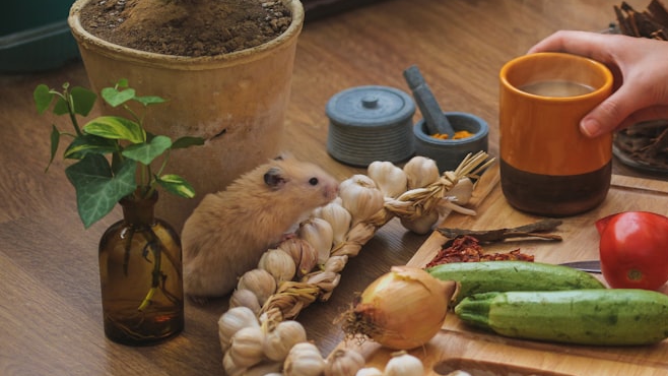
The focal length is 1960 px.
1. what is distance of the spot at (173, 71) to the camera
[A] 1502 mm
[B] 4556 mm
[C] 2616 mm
[A]
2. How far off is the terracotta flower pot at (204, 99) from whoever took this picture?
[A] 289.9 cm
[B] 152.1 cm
[B]
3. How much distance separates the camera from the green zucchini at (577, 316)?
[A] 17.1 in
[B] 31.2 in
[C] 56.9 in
[C]
